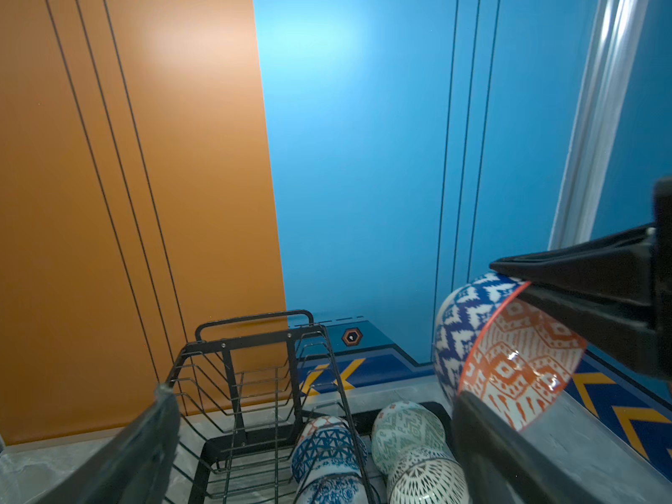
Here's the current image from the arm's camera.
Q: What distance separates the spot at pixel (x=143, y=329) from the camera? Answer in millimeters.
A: 524 mm
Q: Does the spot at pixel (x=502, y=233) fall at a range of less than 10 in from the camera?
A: no
